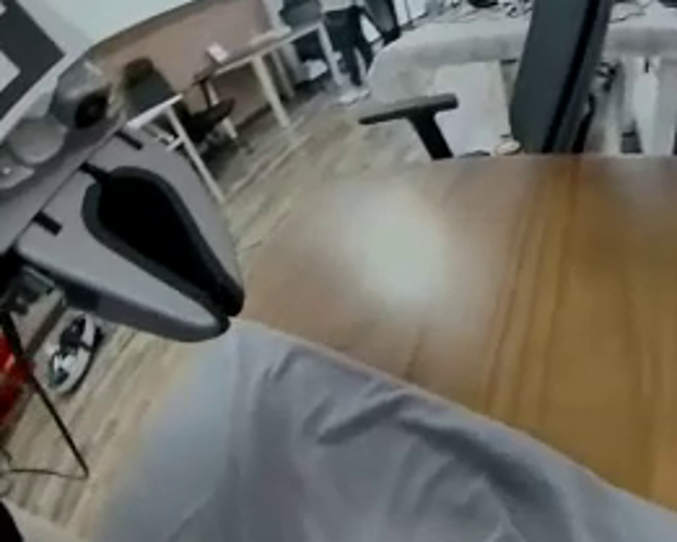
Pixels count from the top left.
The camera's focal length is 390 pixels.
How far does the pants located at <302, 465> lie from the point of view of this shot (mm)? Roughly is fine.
That's 231 mm.
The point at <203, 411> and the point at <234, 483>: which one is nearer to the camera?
The point at <234, 483> is the nearer one.
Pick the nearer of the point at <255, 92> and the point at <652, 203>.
The point at <652, 203> is nearer.
